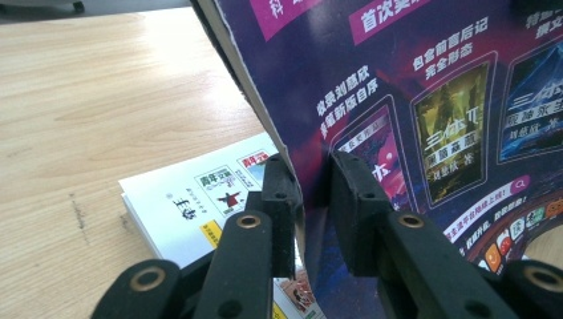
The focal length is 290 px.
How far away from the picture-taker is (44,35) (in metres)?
0.306

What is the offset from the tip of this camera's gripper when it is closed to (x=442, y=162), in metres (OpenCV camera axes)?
(0.068, -0.006, 0.025)

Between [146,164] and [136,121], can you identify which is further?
[136,121]

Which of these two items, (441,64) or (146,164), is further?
(146,164)

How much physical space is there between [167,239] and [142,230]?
2.0cm

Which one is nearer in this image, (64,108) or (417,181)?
(417,181)

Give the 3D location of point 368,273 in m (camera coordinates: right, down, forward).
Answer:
(0.023, 0.030, 0.076)

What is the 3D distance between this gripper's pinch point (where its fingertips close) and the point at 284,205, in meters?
0.041

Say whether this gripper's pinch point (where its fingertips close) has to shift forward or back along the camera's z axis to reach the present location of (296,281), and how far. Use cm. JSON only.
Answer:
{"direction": "forward", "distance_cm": 4.0}

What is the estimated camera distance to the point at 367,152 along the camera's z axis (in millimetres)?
114

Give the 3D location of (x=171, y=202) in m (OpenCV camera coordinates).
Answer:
(-0.063, 0.025, 0.165)

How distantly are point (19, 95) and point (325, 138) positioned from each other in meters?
0.277

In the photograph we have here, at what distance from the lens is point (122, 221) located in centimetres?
17.8

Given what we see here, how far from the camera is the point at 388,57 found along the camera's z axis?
0.100 meters

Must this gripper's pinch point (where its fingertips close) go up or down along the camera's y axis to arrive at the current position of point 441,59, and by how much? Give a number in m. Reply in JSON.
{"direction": "up", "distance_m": 0.045}

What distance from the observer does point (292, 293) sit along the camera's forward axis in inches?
5.82

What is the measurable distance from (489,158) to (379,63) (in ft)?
0.301

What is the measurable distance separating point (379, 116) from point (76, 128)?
22.9cm

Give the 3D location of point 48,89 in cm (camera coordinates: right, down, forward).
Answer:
(-20.3, -6.1, 24.8)

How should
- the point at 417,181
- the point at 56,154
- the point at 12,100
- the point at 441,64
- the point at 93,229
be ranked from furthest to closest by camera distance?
the point at 12,100 > the point at 56,154 > the point at 93,229 > the point at 417,181 > the point at 441,64

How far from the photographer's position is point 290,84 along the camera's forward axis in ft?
0.268

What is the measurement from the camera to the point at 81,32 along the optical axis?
322 millimetres

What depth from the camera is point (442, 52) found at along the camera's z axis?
10.6 cm

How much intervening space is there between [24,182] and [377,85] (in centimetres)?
22.1

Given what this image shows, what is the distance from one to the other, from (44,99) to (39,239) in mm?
138

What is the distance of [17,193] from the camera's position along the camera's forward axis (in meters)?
0.179

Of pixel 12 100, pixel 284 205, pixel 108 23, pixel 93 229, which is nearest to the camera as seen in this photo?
pixel 284 205
